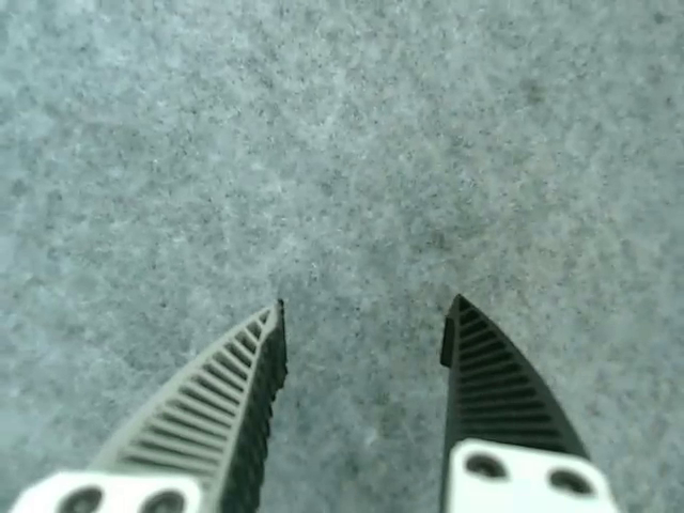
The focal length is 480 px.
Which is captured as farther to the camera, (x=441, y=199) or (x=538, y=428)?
(x=441, y=199)

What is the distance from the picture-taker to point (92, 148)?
0.393 feet

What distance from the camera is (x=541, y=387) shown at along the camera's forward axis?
0.093 m

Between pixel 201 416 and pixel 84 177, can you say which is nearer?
pixel 201 416

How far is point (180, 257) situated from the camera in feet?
0.411

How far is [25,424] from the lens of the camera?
116mm

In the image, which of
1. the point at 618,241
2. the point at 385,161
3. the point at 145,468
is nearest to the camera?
the point at 145,468

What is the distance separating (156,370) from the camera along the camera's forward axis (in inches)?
4.88

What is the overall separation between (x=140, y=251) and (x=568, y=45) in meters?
0.146

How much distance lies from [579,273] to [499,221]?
0.112ft

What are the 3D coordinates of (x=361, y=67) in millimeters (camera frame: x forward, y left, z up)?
(139, -6, 55)

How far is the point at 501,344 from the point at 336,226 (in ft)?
0.181

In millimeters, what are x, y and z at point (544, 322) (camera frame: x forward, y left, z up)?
(155, -65, -20)

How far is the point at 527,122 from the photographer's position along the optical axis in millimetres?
153

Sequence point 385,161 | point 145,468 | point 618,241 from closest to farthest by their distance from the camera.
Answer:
point 145,468 → point 385,161 → point 618,241

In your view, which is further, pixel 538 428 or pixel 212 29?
pixel 212 29

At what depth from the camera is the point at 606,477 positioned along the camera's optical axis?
16.2cm

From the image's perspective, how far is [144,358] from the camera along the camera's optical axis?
12.3cm

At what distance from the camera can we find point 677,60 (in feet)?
0.560

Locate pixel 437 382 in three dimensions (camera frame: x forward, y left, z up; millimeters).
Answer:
(145, -29, -37)

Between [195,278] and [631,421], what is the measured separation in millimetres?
151

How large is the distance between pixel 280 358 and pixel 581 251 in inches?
4.13

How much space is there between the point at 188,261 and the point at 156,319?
0.055 ft
